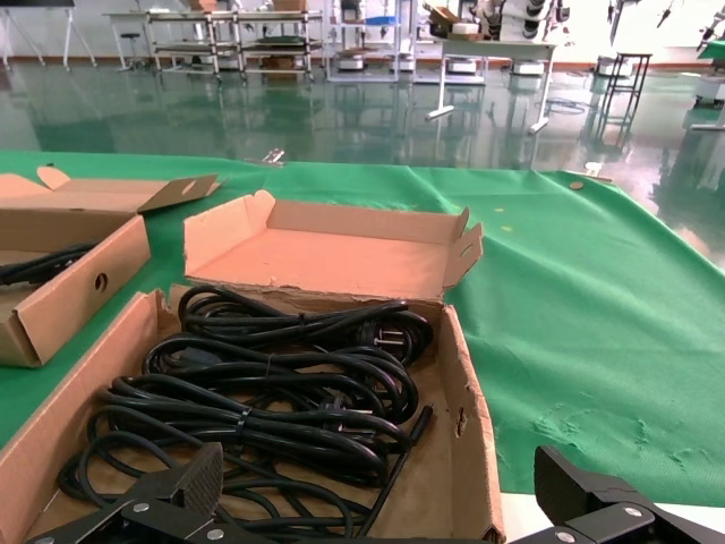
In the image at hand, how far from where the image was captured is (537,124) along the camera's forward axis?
343.0 centimetres

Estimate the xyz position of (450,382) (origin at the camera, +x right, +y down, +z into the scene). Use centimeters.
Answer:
(5.6, 7.1, 28.9)

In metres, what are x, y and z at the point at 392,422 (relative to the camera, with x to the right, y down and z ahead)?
(0.018, 0.093, 0.279)

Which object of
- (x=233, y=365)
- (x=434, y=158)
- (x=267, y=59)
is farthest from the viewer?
(x=267, y=59)

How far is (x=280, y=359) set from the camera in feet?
0.995

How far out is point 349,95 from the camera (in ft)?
14.239

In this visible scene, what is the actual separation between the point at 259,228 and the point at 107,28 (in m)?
6.461

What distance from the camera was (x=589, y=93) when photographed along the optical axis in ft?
13.410

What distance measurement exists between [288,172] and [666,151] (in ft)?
10.705

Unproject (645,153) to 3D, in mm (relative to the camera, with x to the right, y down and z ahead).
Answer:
(1903, -816, 2980)

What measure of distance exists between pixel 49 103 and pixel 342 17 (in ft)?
10.027

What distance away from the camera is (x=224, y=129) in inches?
141.84

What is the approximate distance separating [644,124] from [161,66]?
531.0 centimetres

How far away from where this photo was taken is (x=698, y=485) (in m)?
0.253

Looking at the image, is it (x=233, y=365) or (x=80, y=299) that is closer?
(x=233, y=365)

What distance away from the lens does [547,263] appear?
46.1 centimetres

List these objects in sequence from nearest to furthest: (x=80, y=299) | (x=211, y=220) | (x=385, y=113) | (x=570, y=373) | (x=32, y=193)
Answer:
(x=570, y=373)
(x=80, y=299)
(x=211, y=220)
(x=32, y=193)
(x=385, y=113)

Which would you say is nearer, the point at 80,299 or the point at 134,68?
the point at 80,299

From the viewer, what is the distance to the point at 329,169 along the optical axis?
0.711 m

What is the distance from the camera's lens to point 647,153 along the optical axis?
298.0cm

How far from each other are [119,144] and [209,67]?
2.453m

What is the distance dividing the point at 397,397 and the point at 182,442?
13.2 cm

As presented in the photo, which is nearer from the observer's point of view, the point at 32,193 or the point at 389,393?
the point at 389,393
